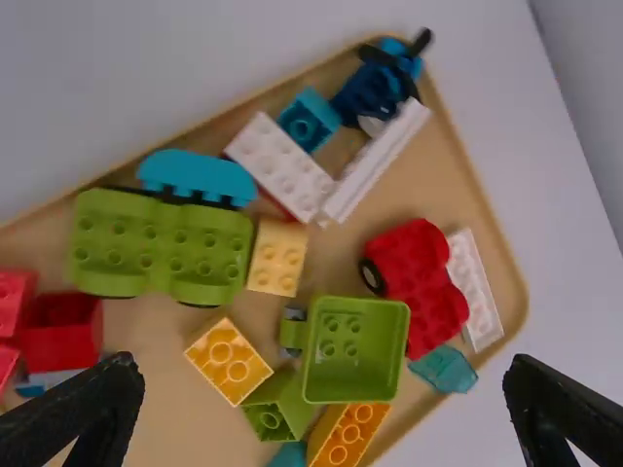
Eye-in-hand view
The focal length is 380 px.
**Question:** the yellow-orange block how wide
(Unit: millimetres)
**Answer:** around 33 millimeters

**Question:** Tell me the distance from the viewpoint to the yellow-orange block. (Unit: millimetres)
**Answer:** around 235 millimeters

